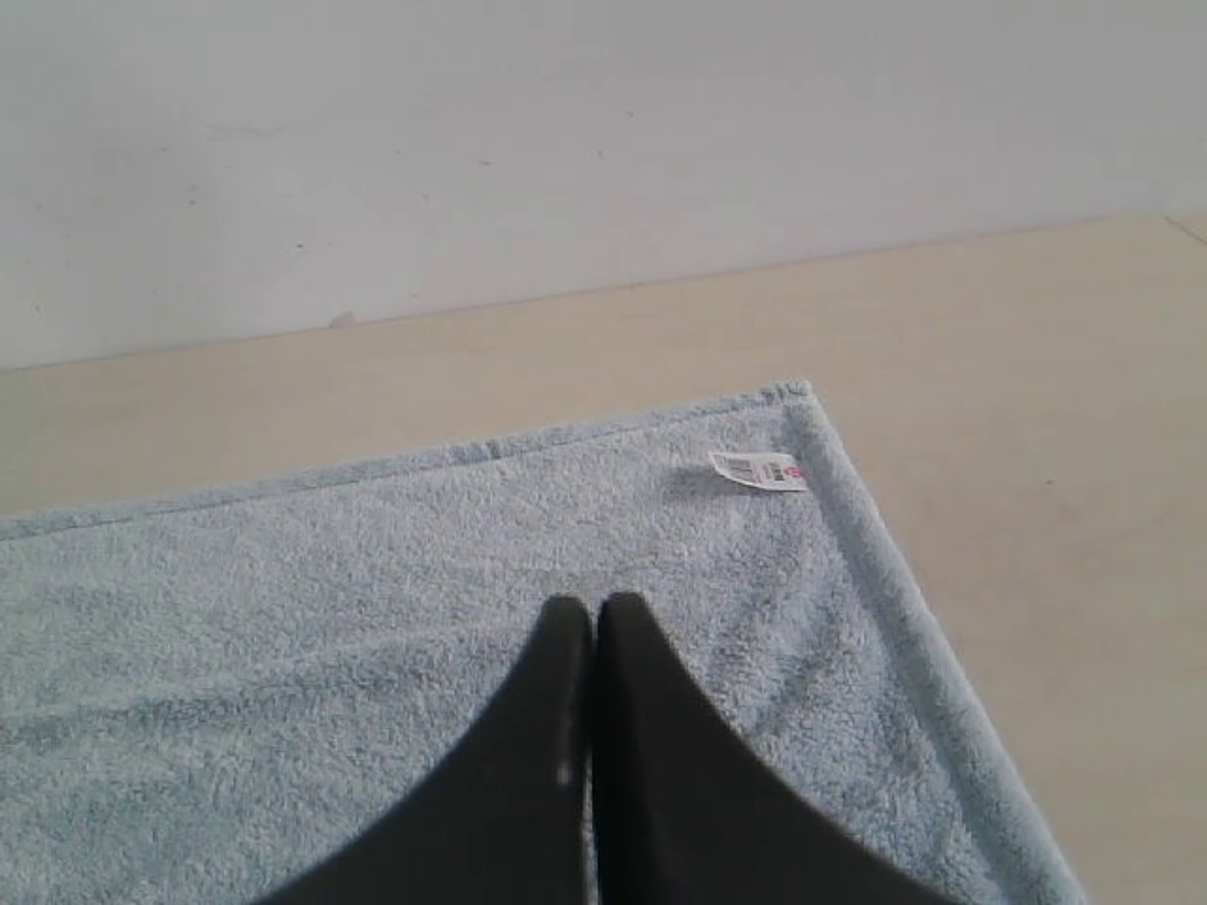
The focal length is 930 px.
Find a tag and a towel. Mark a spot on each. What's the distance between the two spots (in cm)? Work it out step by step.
Tag: pixel (759, 470), depth ≈ 46.5 cm
Towel: pixel (281, 602), depth ≈ 42.6 cm
Difference across the image ≈ 23.2 cm
Depth difference = 46.5 - 42.6 = 3.9 cm
Distance = sqrt(difference across the image^2 + depth difference^2) = sqrt(23.2^2 + 3.9^2) = 23.5 cm
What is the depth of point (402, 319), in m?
0.700
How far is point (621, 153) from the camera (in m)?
0.640
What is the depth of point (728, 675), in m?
0.351
